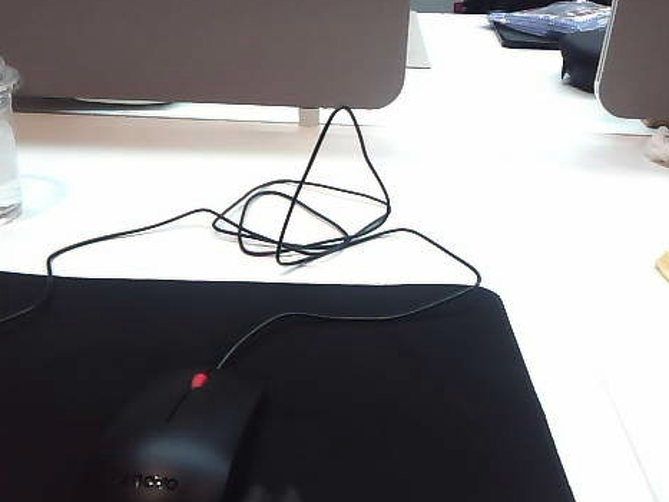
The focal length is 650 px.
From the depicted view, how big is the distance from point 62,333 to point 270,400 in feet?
0.44

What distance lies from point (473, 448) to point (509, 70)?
762 millimetres

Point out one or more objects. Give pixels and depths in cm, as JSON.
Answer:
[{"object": "mouse", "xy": [166, 458], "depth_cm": 25.7}]

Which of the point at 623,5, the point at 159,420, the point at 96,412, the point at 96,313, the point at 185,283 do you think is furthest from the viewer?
the point at 623,5

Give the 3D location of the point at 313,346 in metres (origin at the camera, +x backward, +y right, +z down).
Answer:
(-0.366, -0.012, 0.054)

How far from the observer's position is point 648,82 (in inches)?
26.43

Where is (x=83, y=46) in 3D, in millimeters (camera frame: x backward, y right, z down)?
(-690, -262, -213)

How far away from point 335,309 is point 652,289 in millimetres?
214

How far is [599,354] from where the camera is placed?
0.37 meters

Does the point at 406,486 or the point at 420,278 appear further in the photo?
the point at 420,278

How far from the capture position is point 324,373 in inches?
13.64

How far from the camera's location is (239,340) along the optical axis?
0.37 m

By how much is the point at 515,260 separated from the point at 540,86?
0.49m

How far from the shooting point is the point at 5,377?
1.117ft

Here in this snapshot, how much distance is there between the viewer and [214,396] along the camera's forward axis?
297mm

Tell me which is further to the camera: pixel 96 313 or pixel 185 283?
pixel 185 283

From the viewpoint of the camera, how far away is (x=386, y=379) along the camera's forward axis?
1.124ft

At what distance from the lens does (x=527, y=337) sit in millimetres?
384
